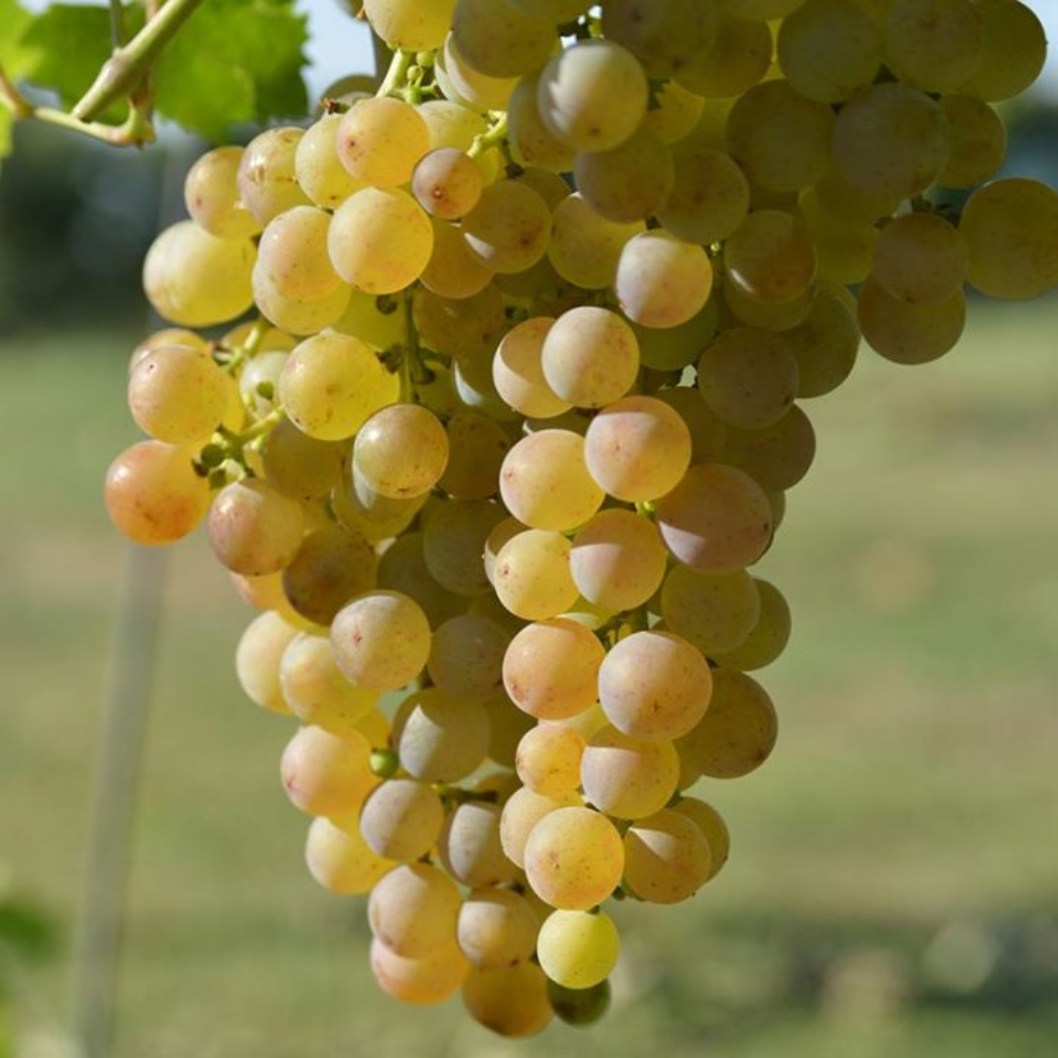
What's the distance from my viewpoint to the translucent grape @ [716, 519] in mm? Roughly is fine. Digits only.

358

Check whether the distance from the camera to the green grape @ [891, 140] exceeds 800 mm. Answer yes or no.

no

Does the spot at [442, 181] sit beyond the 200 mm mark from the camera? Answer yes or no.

yes

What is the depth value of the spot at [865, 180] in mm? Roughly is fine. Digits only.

353

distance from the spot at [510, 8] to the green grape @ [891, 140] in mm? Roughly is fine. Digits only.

55

